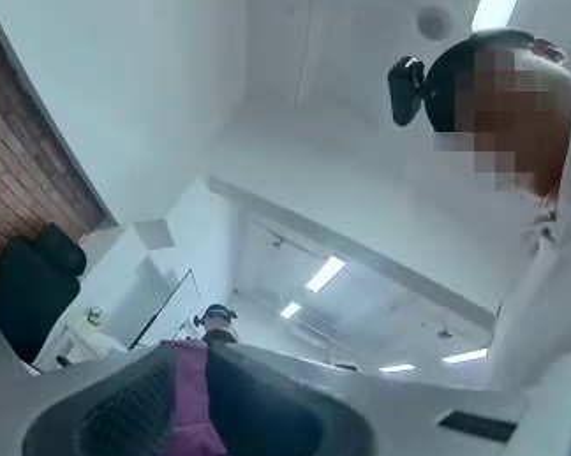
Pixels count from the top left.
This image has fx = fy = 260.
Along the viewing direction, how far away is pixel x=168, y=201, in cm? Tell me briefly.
Pixel x=168, y=201 sits 158.0 cm from the camera.
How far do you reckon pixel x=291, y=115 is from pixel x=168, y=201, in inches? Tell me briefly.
The segment joining pixel x=291, y=115 and pixel x=168, y=201 has a length of 54.1 in.
